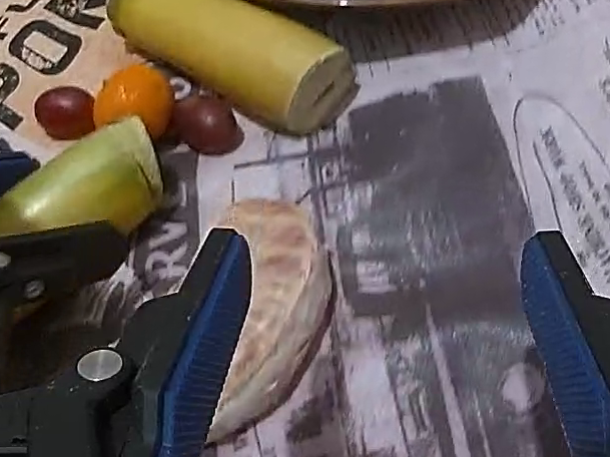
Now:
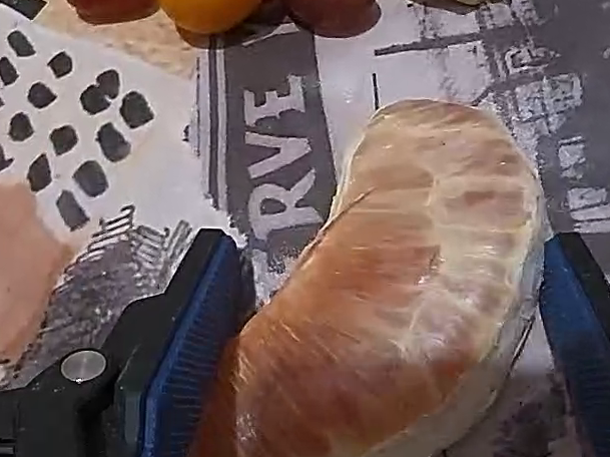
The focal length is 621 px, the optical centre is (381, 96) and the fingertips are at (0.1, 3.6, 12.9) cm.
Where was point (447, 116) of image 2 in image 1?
[270, 209]
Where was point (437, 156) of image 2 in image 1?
[259, 234]
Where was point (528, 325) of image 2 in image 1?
[309, 347]
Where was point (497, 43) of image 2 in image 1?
[318, 160]
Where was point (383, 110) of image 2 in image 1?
[234, 204]
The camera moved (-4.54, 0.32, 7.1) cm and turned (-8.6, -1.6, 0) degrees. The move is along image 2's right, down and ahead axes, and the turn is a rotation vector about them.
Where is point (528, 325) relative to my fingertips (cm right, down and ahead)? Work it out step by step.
In image 1: (309, 347)
Lens distortion: too large to triangulate
Estimated depth ~ 11.3 cm
Right of the camera ~ 2.9 cm
Down from the camera ~ 4.5 cm
From the fingertips = (right, down, depth) - fingertips = (2.9, 4.5, 11.3) - (0.1, 3.6, 12.9) = (2.8, 0.9, -1.6) cm
Between the fingers? maybe
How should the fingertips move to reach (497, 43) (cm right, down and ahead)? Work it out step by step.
In image 1: (318, 160)
Lens distortion: small
Without the rotation = (318, 160) rotated by (8.6, 1.6, 0) degrees = (336, 66)
Disparity in x = 336 - 497 = -161 px
Pixels from centre = 336 - 381 = -45 px
Depth = (focal length * move right - pixels from centre * move ahead) / disparity = (621 * (-4.54) - (-45) * 7.1) / (-161) = (-2819.34 - (-319.5)) / (-161) = -2499.84 / (-161) = 15.5 cm
Right of the camera = (x - centre x) * depth / focal length = (497 - 381) * 15.5 / 621 = 2.9 cm
Down from the camera = (y - centre y) * depth / focal length = (43 - 96) * 15.5 / 621 = -1.3 cm
From the fingertips = (right, down, depth) - fingertips = (2.9, -1.3, 15.5) - (0.1, 3.6, 12.9) = (2.8, -4.9, 2.6) cm
Between the fingers? no
